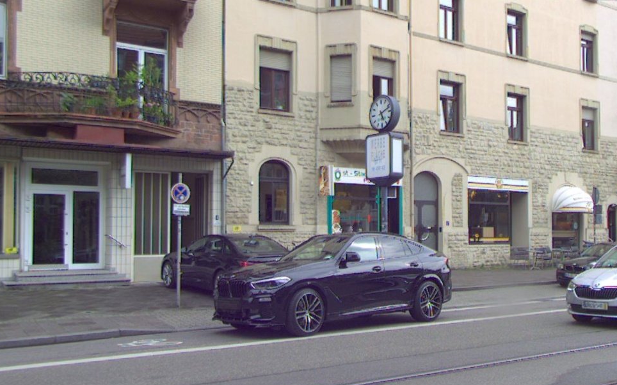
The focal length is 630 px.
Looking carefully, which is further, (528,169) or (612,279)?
(528,169)

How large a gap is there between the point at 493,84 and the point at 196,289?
633 inches

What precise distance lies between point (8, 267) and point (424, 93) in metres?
15.1

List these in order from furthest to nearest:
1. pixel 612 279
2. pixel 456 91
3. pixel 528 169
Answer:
pixel 528 169 → pixel 456 91 → pixel 612 279

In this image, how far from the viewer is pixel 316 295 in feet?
33.7

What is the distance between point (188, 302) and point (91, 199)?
7.52 metres

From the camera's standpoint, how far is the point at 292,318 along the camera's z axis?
10.0 metres

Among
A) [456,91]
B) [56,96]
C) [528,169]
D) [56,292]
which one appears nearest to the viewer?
[56,292]

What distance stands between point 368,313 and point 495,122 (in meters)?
15.6

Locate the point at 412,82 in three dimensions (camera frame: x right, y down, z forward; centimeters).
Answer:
(391, -392, 2344)

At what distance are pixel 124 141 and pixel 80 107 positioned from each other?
1345mm

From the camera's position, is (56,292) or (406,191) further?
(406,191)

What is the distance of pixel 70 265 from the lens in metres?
17.1

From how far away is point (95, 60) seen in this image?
17566mm

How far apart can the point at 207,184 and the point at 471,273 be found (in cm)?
903

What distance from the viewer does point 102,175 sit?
18067mm

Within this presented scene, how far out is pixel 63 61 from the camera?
17124mm

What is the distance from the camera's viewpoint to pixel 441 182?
944 inches

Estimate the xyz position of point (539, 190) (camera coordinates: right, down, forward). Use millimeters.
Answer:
(10089, -82, 26977)

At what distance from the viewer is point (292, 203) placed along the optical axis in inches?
808

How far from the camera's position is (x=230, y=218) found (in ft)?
63.8

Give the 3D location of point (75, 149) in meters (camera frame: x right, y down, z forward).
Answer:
(-6.18, -1.08, 17.14)

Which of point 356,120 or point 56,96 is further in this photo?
point 356,120
